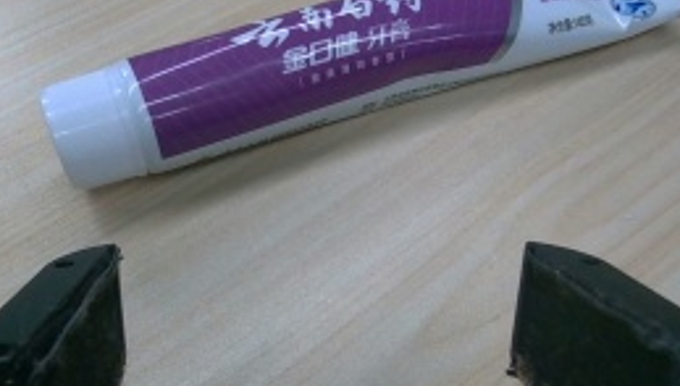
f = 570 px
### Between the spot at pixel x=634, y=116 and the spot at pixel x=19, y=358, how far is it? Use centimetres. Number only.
17.9

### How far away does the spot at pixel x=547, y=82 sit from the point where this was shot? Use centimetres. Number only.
18.9

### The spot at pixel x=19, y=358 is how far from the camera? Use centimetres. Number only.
5.9

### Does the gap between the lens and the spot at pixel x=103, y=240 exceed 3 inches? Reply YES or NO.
YES

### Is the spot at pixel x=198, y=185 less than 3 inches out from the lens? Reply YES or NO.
NO

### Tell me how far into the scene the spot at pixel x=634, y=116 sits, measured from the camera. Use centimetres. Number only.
18.3

